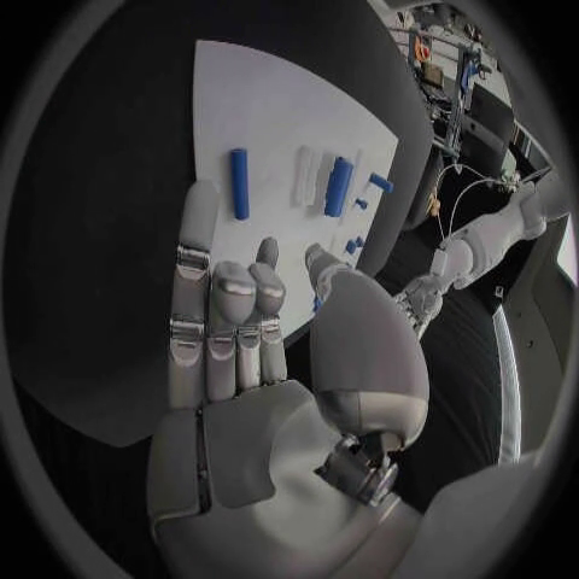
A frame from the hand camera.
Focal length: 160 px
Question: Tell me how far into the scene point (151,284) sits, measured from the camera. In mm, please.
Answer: It's roughly 126 mm from the lens.

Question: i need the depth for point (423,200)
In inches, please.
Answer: That's 40.9 in.

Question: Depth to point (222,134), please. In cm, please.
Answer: Estimated at 10.0 cm.

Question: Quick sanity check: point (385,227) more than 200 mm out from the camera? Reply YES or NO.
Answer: YES

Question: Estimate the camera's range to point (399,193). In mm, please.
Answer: 397 mm from the camera.

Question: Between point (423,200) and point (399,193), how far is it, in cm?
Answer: It's about 114.7 cm.

